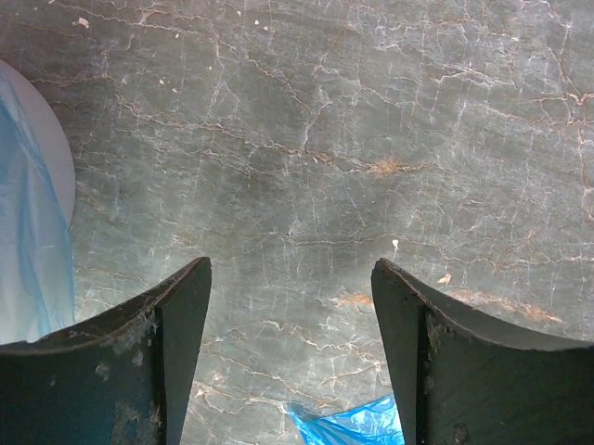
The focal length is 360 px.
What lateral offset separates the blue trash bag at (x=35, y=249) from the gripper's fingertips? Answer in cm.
15.4 cm left
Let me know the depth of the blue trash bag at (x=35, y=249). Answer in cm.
around 21.7 cm
